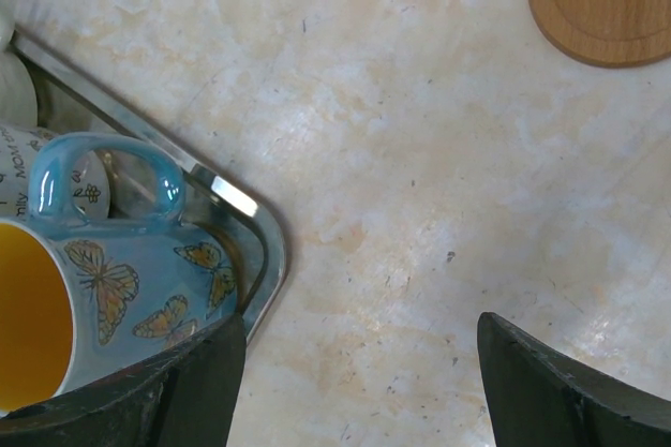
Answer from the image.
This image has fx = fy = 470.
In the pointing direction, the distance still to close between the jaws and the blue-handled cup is 0.027 metres.
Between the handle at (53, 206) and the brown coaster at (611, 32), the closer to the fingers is the handle.
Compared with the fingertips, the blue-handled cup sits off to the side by 0.114 metres left.
